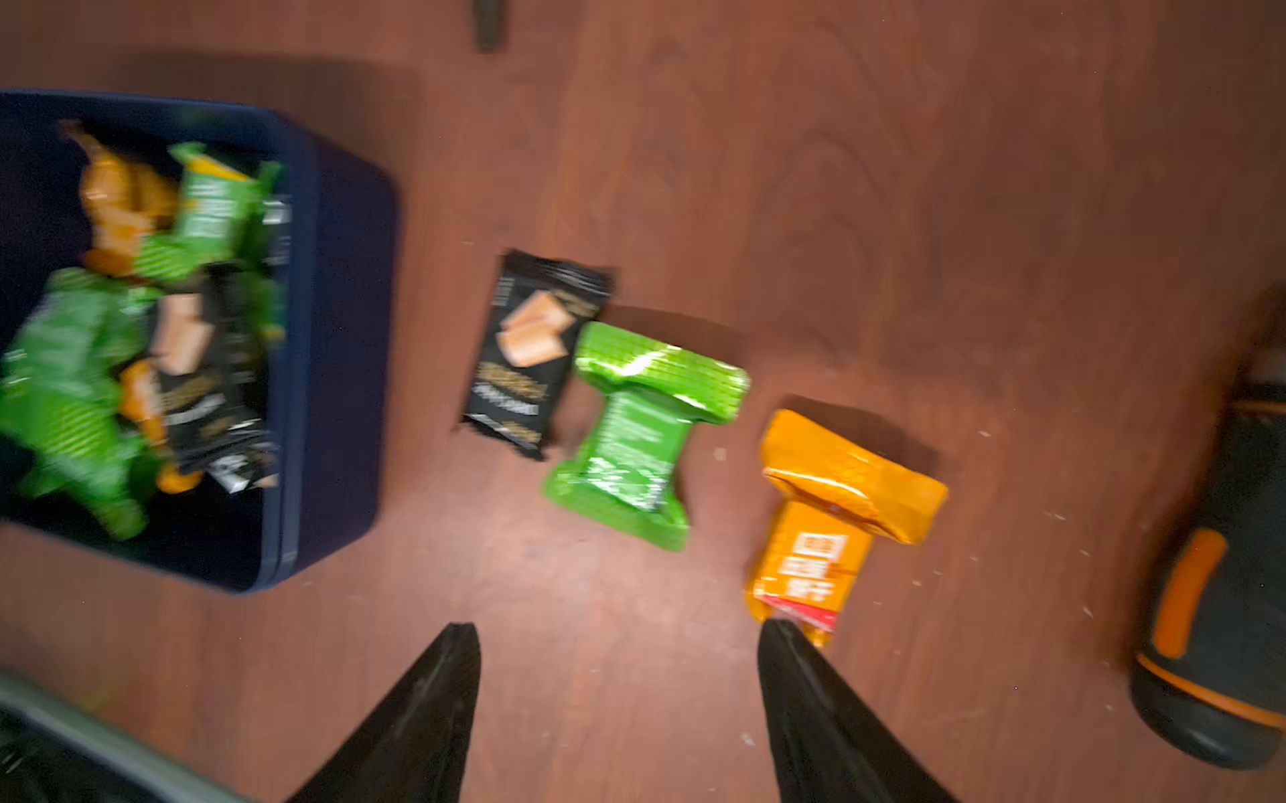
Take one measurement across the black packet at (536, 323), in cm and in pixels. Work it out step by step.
Real span: about 7.9 cm
Edges: (491, 436), (562, 261)
Apparent span = sqrt((562 - 491)^2 + (436 - 261)^2) = 189 px
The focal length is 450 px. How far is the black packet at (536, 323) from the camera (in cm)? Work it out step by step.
Depth = focal length * real span / apparent span = 450 * 7.9 / 189 = 18.8 cm
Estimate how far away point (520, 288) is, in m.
0.20
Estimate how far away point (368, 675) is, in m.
0.25
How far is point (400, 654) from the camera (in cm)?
24.1
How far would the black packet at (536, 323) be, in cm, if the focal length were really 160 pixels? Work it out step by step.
Depth = focal length * real span / apparent span = 160 * 7.9 / 189 = 6.7 cm
